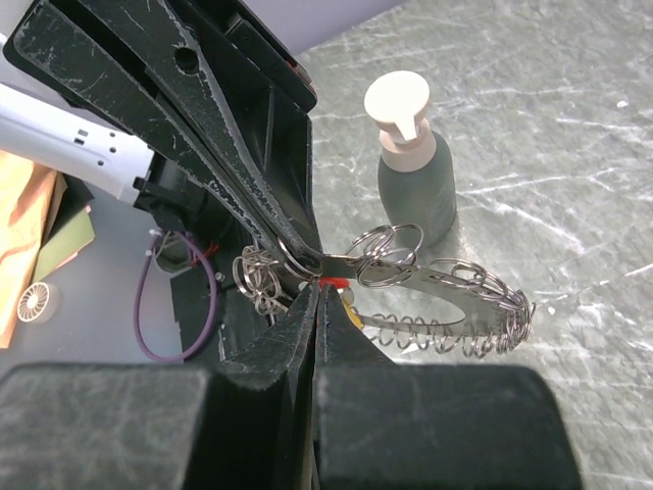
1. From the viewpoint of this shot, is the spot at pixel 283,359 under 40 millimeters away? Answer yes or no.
No.
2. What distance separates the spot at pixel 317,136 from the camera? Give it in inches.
22.6
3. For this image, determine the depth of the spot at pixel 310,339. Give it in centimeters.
9.4
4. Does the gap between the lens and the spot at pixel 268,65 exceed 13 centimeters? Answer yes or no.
Yes.
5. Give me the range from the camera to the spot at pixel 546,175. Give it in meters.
0.447
